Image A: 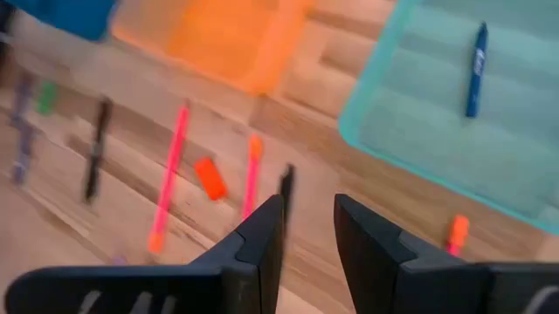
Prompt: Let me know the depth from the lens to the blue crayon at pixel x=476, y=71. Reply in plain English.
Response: From where the picture was taken, the blue crayon at pixel x=476, y=71 is about 25.3 cm away.

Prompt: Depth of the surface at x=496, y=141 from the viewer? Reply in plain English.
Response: Measured from the camera, the surface at x=496, y=141 is 24.7 cm away.

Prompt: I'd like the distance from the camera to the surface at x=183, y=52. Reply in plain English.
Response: The camera is separated from the surface at x=183, y=52 by 35.8 cm.

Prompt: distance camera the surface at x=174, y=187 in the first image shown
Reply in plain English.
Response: Relative to the camera, the surface at x=174, y=187 in the first image shown sits at a depth of 33.5 cm.

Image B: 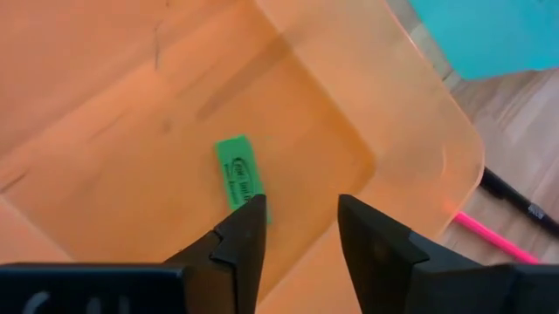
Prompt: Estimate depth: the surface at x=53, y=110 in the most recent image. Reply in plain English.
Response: The scene depth at the surface at x=53, y=110 in the most recent image is 13.9 cm.

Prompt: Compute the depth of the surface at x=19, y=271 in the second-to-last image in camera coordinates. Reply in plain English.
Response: The estimated depth of the surface at x=19, y=271 in the second-to-last image from the camera is 38.8 cm.

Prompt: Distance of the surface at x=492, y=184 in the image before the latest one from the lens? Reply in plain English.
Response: The camera sees the surface at x=492, y=184 in the image before the latest one at a depth of 24.5 cm.

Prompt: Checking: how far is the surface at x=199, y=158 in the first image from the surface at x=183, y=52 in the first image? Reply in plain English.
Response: The direct distance between the surface at x=199, y=158 in the first image and the surface at x=183, y=52 in the first image works out to 14.1 cm.

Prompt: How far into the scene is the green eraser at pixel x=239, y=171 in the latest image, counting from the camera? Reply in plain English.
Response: The estimated depth of the green eraser at pixel x=239, y=171 in the latest image from the camera is 15.9 cm.

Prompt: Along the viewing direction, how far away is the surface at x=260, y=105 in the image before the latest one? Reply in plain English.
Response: The camera is separated from the surface at x=260, y=105 in the image before the latest one by 31.8 cm.

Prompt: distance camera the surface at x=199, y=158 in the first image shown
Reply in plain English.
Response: From the lens, the surface at x=199, y=158 in the first image shown is about 33.0 cm away.

